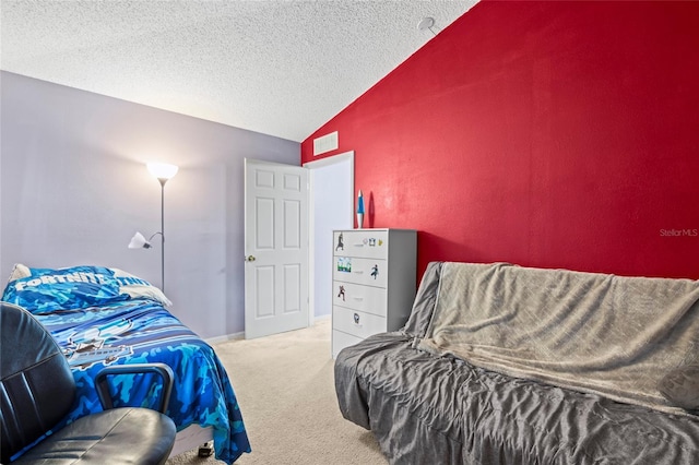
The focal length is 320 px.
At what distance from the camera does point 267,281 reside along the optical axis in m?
3.62

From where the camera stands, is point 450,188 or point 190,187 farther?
point 190,187

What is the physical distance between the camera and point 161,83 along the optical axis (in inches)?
106

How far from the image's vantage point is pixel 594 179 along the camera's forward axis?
1873 millimetres

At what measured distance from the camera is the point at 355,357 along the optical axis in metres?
1.88

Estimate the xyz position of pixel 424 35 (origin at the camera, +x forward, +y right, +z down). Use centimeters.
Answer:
(259, 60, -159)

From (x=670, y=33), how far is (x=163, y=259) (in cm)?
390

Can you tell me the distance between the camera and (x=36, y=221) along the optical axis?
8.14 ft

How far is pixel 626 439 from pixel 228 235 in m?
3.39

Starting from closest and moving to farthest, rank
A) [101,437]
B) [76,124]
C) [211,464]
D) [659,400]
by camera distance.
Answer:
1. [101,437]
2. [659,400]
3. [211,464]
4. [76,124]

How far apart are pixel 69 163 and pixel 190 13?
1598 millimetres

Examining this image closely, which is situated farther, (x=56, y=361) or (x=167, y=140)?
(x=167, y=140)

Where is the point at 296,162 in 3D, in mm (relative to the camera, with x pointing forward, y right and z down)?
(4004, -659, -876)

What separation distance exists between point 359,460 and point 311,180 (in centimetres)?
301

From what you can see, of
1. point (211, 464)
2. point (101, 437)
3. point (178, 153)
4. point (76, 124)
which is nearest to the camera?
point (101, 437)

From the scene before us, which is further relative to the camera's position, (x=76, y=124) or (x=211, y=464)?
(x=76, y=124)

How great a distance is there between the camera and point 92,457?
102cm

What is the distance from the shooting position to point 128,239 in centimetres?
288

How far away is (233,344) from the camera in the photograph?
3.34 meters

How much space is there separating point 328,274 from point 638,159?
3.44 meters

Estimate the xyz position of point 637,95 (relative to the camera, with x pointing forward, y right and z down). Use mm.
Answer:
(1728, 1544, -735)

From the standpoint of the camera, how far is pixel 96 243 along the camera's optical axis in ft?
8.94

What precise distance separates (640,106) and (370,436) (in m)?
2.35
